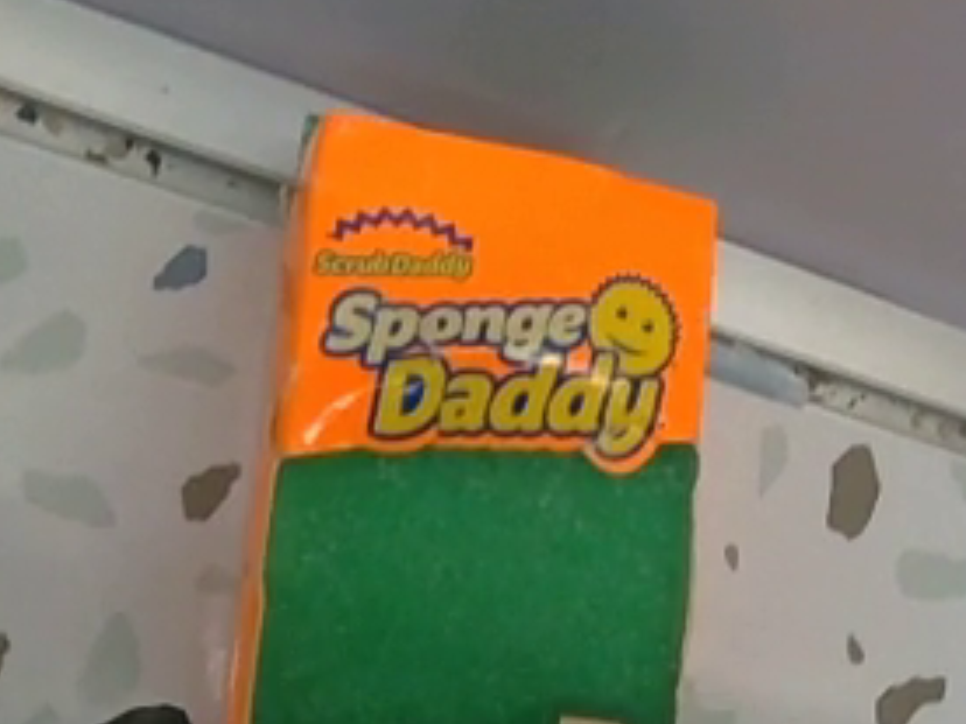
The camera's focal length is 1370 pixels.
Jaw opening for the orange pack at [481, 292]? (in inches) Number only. 1.9
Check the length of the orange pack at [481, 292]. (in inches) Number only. 2.7
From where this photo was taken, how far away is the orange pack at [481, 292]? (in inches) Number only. 8.5
